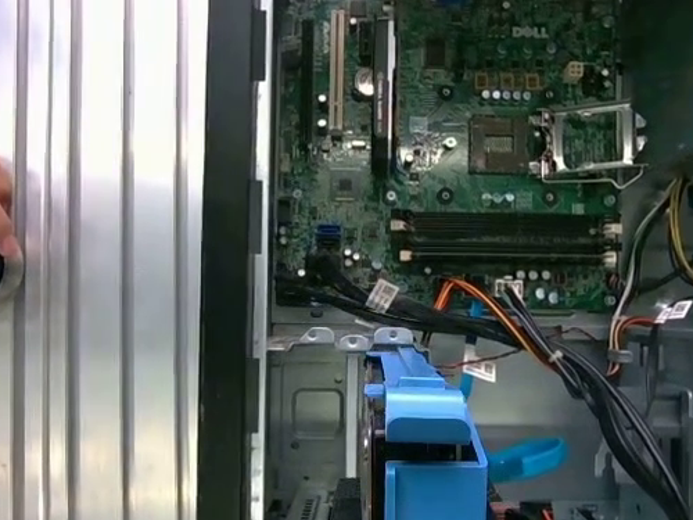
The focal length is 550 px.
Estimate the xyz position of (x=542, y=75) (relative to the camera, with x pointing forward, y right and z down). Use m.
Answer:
(0.397, 0.142, -0.133)

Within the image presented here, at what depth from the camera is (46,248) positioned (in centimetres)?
41.8

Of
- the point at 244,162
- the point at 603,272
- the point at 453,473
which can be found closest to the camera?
the point at 453,473

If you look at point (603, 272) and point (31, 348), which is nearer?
point (603, 272)

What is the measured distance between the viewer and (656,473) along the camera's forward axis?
270 millimetres

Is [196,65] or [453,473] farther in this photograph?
[196,65]

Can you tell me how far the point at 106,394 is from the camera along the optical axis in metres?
0.41

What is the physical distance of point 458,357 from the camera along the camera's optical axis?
1.215ft

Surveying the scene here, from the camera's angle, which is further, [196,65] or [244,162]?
[196,65]

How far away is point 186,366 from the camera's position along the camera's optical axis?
40.7 cm

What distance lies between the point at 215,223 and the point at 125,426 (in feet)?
0.80

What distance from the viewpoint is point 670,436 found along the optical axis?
1.242 ft

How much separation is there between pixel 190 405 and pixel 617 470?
294 mm

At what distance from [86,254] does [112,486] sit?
17.1 centimetres

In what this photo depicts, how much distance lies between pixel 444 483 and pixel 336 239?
0.942 ft

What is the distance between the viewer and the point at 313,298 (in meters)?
0.34

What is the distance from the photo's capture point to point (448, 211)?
0.39 m

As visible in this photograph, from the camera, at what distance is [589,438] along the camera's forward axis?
388 millimetres

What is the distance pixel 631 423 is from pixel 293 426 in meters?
0.22

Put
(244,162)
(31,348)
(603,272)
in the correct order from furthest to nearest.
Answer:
(31,348), (603,272), (244,162)

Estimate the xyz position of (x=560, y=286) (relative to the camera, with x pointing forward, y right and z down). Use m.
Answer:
(0.381, 0.152, 0.019)

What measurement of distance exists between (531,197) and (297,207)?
0.548 ft

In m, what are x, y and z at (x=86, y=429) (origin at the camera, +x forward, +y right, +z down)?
(0.404, -0.190, 0.124)
